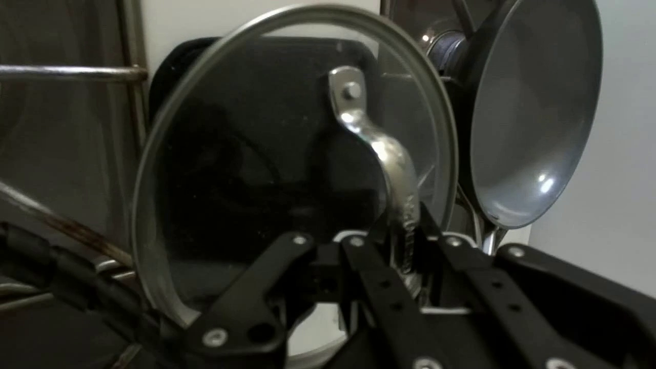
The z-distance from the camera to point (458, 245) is 12.5 cm.
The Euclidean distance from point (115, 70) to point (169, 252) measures 10.7 cm.
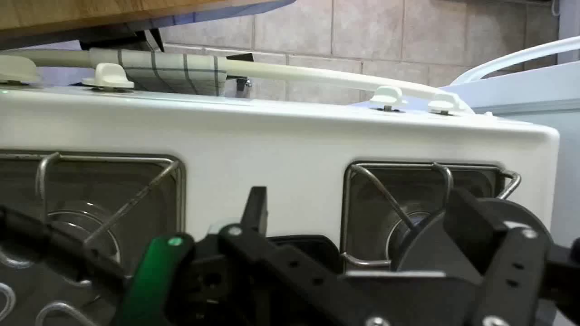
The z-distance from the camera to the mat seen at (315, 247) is 36.1 cm.
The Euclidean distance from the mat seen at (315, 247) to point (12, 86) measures 32.7 cm.
